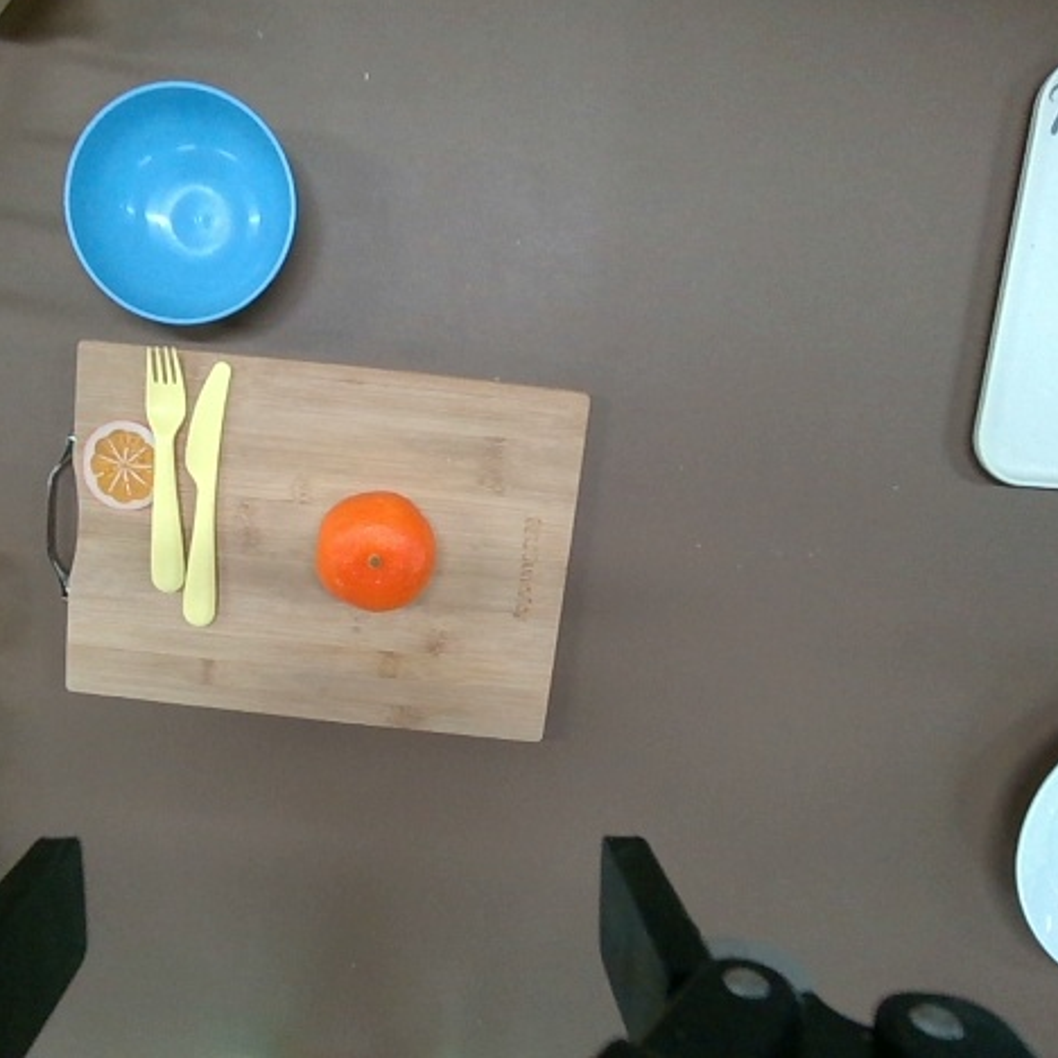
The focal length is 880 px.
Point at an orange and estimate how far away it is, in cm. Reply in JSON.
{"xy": [376, 536], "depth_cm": 51.7}
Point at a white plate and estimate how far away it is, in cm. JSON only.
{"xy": [1050, 408], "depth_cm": 56.0}
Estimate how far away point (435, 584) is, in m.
0.580
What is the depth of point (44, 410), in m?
0.576
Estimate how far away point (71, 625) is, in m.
0.589
